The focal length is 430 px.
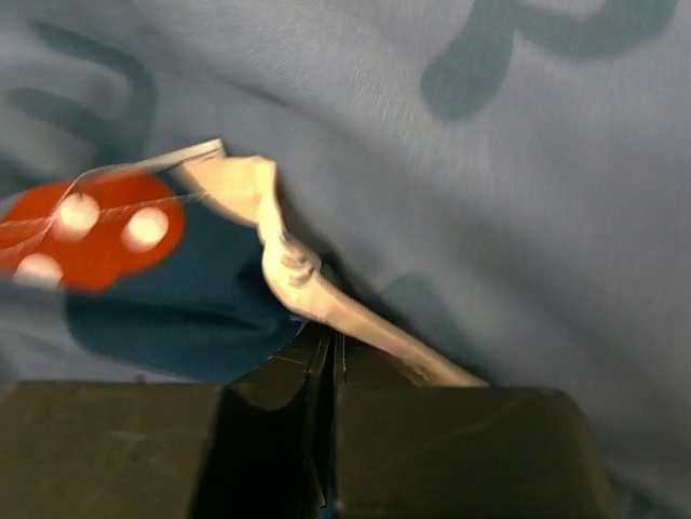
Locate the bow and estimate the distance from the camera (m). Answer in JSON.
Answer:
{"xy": [289, 266], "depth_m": 0.117}

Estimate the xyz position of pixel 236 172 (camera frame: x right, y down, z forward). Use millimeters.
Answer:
(-38, -27, 134)

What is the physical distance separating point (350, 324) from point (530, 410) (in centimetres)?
8.2

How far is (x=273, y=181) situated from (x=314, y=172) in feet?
0.04

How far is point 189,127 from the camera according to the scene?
140 mm

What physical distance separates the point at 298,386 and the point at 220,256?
7.4cm

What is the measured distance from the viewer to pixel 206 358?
136mm

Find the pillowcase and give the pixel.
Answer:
[486, 216]

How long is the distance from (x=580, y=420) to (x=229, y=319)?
0.12 metres

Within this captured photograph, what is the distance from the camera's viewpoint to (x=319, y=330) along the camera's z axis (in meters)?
0.11

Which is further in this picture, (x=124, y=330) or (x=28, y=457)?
(x=124, y=330)

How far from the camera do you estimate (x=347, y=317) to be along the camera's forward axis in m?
0.11

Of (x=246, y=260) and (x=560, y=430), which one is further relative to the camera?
(x=246, y=260)

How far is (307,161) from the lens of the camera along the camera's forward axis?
12.5cm

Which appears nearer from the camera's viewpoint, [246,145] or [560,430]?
[560,430]

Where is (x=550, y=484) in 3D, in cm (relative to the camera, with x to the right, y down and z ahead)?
(1.3, 1.6, 2.9)

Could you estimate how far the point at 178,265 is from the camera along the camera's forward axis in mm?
137

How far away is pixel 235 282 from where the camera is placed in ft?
0.44

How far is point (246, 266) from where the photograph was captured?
13.6 centimetres
